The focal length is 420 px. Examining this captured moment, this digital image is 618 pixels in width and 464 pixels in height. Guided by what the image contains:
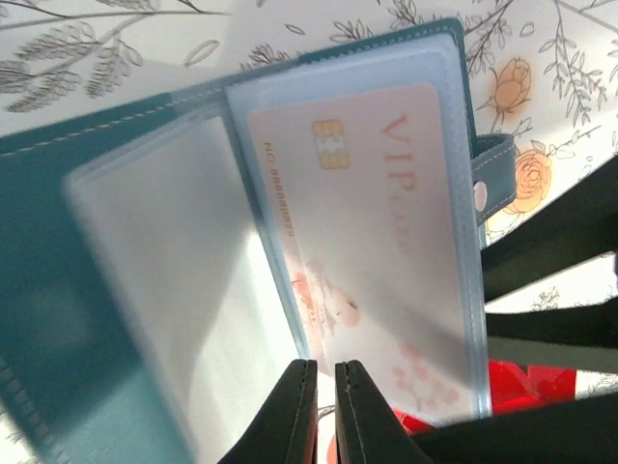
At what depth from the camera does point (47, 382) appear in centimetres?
8.2

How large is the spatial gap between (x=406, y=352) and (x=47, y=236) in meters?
0.09

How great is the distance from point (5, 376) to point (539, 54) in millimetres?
188

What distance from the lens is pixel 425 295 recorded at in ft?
0.32

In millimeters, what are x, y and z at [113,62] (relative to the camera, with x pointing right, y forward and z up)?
(-50, 107, 43)

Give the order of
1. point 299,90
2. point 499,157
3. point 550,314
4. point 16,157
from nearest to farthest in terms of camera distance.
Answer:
1. point 16,157
2. point 299,90
3. point 550,314
4. point 499,157

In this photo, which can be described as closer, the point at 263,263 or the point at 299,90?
the point at 299,90

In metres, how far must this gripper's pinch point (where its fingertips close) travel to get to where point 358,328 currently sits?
0.02

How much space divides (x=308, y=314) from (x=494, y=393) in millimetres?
123

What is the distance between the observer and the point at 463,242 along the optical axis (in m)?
0.09

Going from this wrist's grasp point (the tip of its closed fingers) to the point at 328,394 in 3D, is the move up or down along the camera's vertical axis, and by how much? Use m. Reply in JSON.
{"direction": "down", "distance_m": 0.028}

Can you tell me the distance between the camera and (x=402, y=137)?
0.08 m

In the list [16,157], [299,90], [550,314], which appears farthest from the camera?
[550,314]

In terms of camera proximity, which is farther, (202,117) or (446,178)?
(202,117)

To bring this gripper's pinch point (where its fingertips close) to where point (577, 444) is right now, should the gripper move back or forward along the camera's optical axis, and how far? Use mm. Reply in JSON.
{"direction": "back", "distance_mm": 37}

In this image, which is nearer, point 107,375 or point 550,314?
point 107,375

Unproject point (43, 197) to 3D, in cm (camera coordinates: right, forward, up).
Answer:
(-4.7, 7.4, 0.6)

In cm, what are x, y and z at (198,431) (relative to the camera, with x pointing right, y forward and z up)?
(-2.8, 10.7, -5.1)

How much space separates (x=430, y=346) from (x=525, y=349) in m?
0.03

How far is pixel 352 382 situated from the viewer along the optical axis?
0.08m

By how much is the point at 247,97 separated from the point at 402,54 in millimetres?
44

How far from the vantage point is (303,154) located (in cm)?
10.1

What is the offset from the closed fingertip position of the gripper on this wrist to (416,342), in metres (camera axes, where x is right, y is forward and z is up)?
(0.023, 0.010, 0.006)

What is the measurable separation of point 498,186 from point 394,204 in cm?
6.8

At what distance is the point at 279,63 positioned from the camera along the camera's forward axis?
122mm

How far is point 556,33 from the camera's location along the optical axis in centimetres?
15.5

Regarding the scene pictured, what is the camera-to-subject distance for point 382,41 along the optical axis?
130 millimetres
